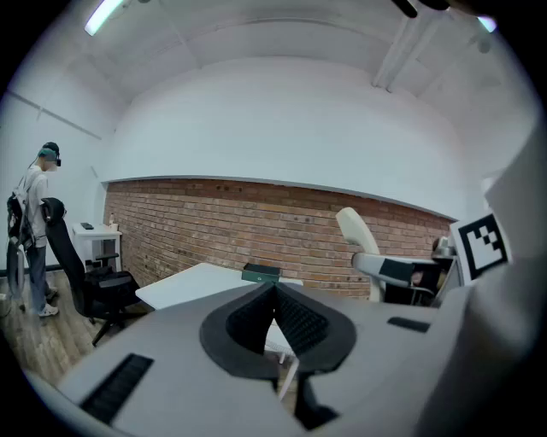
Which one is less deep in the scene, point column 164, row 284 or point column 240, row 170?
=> Point column 164, row 284
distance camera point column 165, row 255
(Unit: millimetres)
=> Approximately 1018 mm
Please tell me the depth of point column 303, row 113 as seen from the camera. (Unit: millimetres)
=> Approximately 821 mm
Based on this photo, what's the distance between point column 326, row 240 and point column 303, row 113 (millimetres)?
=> Approximately 998 mm
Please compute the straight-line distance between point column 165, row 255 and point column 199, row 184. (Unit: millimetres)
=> Approximately 774 mm
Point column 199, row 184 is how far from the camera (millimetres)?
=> Approximately 1023 mm
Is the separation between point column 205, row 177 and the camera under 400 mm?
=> No
